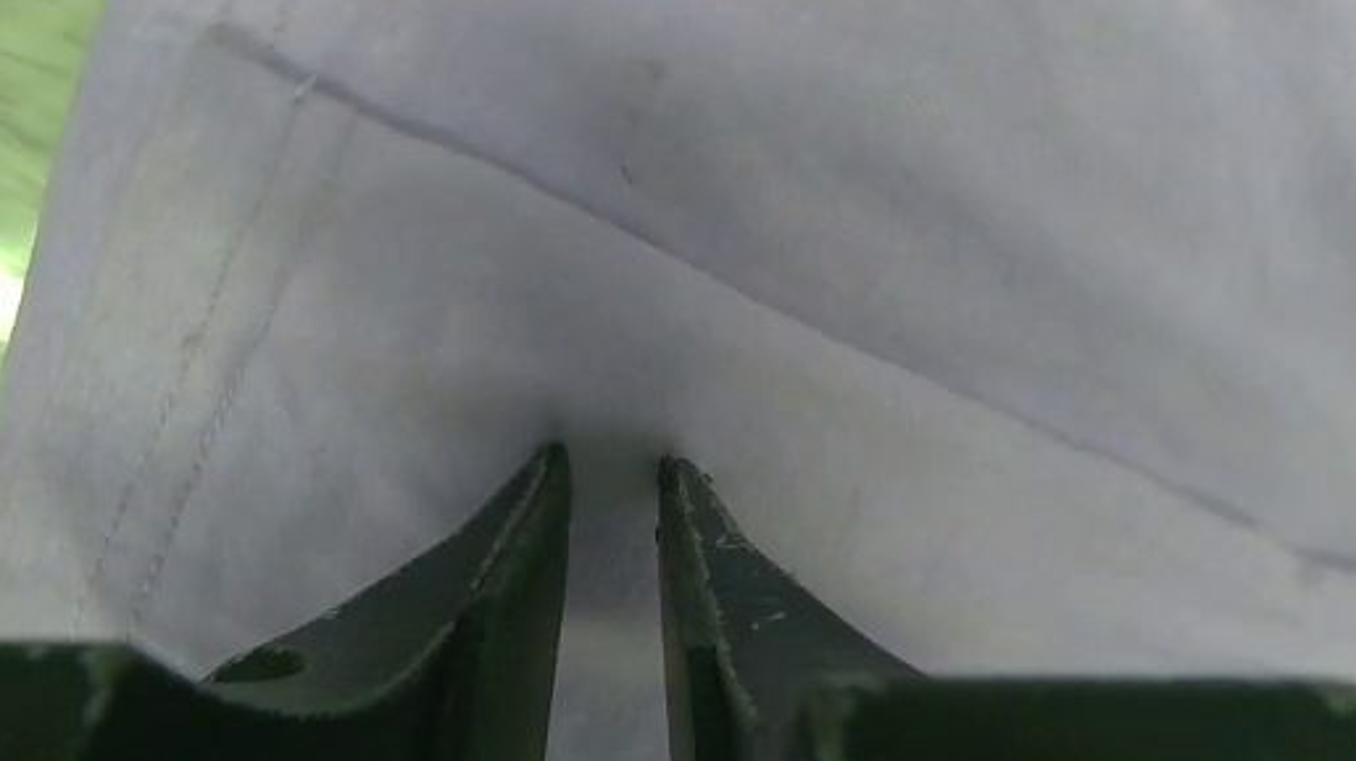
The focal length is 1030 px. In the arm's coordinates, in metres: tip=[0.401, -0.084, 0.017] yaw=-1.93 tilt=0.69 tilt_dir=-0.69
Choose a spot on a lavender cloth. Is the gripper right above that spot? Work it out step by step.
Lavender cloth: at (862, 59)
Where the gripper would land: (603, 469)
Offset right in the image ≈ 0.036 m
Offset up in the image ≈ 0.060 m
Image right, in the arm's axes = (cos(yaw), sin(yaw)) = (cos(-1.93), sin(-1.93)) = (-0.352, -0.936)
Image up, in the arm's axes = (-sin(yaw), cos(yaw)) = (0.936, -0.352)
Move = offset right * image right + offset up * image up = 0.036 * (-0.352, -0.936) + 0.060 * (0.936, -0.352) = (0.043, -0.055) m
Goal = tip + move = (0.401, -0.084) + (0.043, -0.055) = (0.444, -0.139) m
Length of the move = sqrt(0.043^2 + (-0.055)^2) = 0.070 m
Lined up (within 0.02 m)? 0.070 >= 0.02, so no
